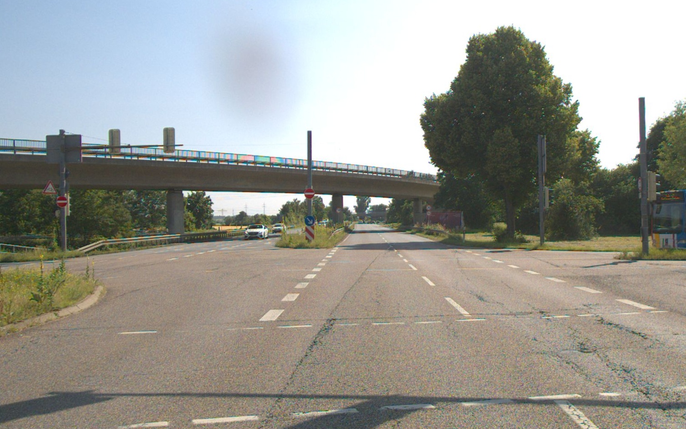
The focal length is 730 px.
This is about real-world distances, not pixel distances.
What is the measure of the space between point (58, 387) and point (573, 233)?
60.1 meters

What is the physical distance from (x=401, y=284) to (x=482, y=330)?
25.6ft

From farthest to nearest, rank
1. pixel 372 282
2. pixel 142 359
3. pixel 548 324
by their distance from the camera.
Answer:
pixel 372 282, pixel 548 324, pixel 142 359

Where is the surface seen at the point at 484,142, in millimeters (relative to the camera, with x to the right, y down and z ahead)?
(9873, -4814, 50866)

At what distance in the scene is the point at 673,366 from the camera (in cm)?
759

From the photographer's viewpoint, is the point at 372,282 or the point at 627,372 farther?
the point at 372,282

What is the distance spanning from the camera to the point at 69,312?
40.4 ft

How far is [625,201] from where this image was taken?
248 ft

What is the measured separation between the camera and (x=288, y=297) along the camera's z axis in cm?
1490

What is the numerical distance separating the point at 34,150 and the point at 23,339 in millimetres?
51451

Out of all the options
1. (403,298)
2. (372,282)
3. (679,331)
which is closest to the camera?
(679,331)

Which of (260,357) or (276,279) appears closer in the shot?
(260,357)

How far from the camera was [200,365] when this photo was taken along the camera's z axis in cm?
805

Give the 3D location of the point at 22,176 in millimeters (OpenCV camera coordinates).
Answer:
(-25043, -2846, 59088)

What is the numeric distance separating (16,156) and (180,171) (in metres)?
17.2

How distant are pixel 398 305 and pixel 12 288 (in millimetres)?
6603

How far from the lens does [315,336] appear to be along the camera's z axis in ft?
32.4

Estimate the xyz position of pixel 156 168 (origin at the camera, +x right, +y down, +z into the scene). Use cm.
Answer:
(-1644, -385, 6620)

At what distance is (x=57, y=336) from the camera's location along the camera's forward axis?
396 inches

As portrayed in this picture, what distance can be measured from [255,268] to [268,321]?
44.8ft

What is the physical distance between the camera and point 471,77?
52024 mm

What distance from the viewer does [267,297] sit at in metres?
15.0

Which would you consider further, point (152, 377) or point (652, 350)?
point (652, 350)
